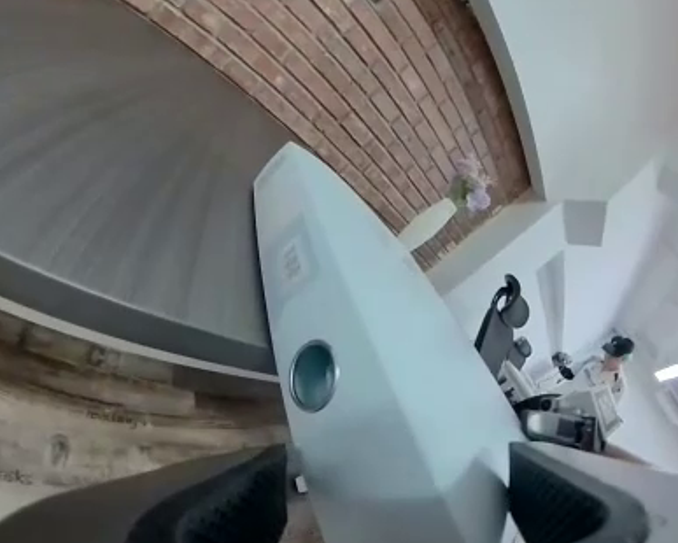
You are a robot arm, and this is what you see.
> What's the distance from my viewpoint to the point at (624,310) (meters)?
3.005 meters
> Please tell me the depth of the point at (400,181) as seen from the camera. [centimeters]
102.2 centimeters
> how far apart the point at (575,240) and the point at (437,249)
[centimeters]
85.6 centimeters
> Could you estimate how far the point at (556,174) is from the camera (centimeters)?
93.5 centimeters
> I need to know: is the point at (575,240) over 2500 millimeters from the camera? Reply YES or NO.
NO
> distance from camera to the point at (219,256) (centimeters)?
17.1 centimeters
